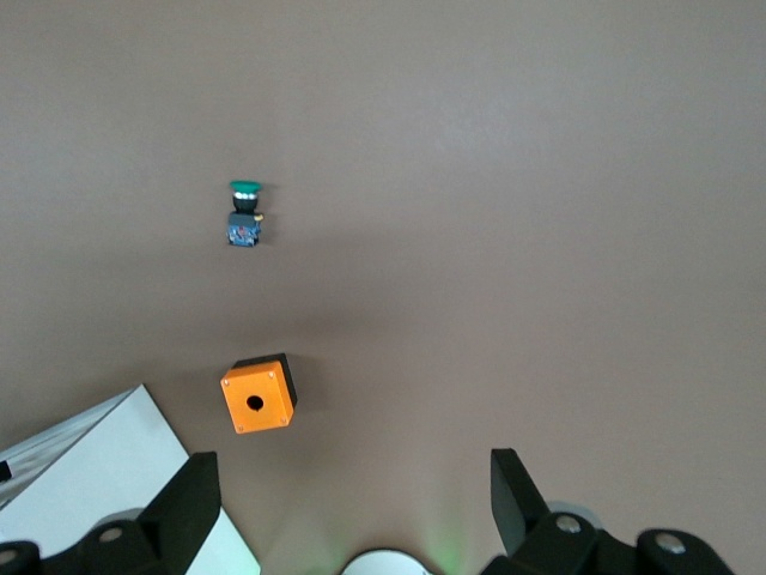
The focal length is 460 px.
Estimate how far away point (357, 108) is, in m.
0.559
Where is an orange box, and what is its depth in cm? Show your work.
Location: (259, 392)
Opposite edges: (251, 359), (268, 428)
Span in the image = √((268 - 251)² + (428 - 359)²) = 71 px
True span ≈ 9.3 cm
Depth = focal length · true span / span in the image = 460 · 9.3 / 71 = 60.3 cm
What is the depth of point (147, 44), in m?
0.544
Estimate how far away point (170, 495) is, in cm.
12.1
